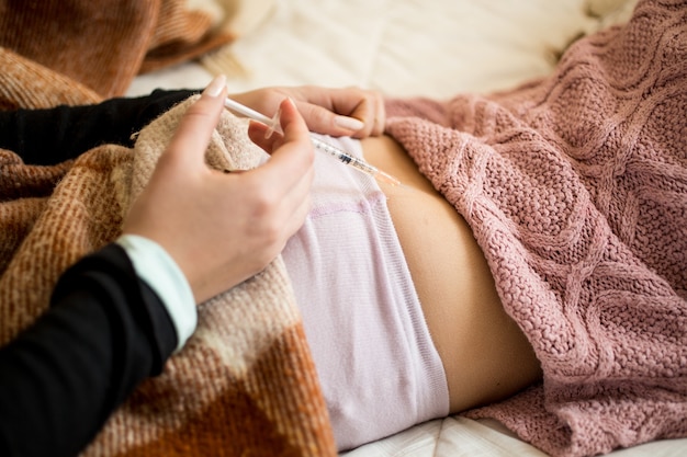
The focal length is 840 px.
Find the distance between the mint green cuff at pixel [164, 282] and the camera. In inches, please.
19.3
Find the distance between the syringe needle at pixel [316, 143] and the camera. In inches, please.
24.8
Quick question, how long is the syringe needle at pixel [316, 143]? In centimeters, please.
14.6
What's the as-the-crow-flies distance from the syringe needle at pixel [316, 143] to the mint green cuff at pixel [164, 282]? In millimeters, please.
190
